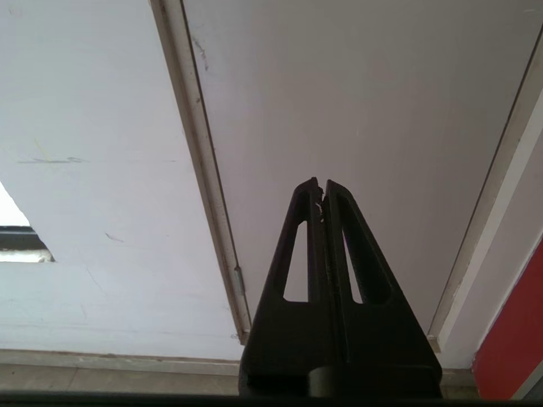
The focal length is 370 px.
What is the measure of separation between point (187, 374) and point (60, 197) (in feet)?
2.400

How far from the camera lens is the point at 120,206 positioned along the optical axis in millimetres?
761

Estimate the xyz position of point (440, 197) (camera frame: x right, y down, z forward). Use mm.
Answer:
(331, -12, 700)

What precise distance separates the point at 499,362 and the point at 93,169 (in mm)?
996

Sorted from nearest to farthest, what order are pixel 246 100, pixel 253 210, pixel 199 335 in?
pixel 246 100
pixel 253 210
pixel 199 335

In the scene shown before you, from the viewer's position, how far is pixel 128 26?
53.4cm

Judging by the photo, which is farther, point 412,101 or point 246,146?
point 246,146

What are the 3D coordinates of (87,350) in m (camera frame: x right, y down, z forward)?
(-0.587, 0.471, 1.193)

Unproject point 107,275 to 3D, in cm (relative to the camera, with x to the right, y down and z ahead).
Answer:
(-40.1, 17.6, 91.8)

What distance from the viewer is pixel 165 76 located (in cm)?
57.5

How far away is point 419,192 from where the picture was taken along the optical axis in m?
0.697

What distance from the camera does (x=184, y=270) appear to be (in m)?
0.875

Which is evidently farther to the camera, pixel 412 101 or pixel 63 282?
pixel 63 282

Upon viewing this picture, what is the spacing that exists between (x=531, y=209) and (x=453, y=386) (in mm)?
700

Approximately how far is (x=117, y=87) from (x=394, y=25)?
0.433 metres

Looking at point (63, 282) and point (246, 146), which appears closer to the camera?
point (246, 146)

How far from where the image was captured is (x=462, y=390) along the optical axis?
1.063 meters

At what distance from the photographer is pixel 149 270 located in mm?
888

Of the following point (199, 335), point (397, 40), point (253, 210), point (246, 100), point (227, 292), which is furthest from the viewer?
point (199, 335)

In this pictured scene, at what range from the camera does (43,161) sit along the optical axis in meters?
0.706

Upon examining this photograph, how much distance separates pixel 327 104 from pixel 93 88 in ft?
1.236

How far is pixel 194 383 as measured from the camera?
1.177 metres

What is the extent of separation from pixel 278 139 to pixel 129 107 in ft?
0.833
